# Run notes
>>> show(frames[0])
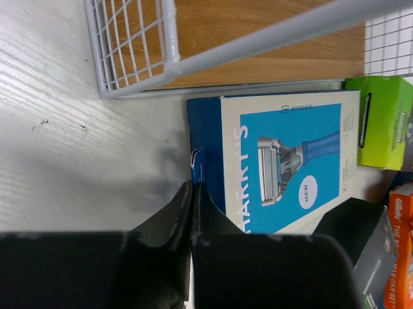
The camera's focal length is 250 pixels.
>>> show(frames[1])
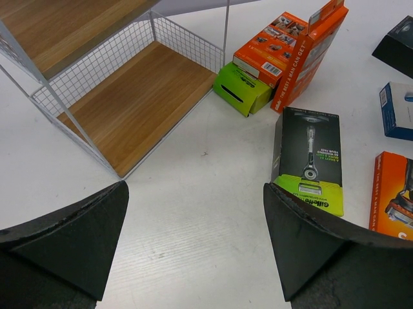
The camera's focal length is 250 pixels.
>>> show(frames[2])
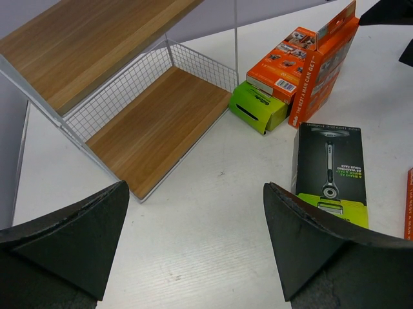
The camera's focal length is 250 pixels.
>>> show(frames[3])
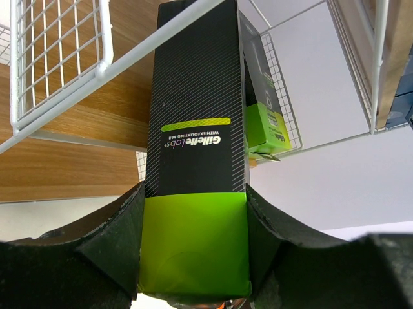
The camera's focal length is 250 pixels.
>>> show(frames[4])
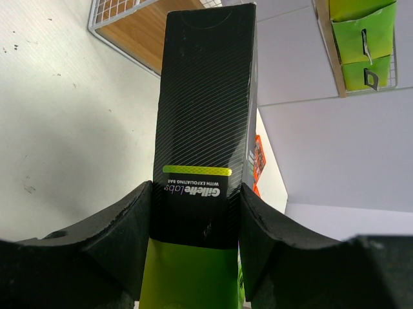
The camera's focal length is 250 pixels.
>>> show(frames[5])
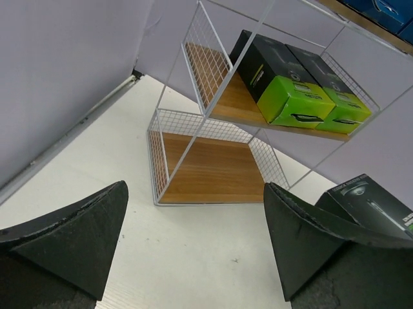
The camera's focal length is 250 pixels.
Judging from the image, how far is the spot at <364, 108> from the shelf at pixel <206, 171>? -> Roughly 33.6cm
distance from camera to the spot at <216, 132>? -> Roughly 69.7cm
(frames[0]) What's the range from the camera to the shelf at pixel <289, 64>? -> Roughly 21.5cm
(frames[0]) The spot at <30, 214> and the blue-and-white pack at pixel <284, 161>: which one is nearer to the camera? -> The spot at <30, 214>
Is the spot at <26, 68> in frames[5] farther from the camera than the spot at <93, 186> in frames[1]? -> No
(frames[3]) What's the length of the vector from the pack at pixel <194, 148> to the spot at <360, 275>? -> Roughly 10.5cm
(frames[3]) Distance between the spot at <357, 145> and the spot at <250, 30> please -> Roughly 44.1cm
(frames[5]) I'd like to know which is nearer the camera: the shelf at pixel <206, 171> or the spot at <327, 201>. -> The spot at <327, 201>
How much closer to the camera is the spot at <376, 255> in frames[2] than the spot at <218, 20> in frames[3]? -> 11.1cm
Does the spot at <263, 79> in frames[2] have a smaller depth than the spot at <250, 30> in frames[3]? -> No
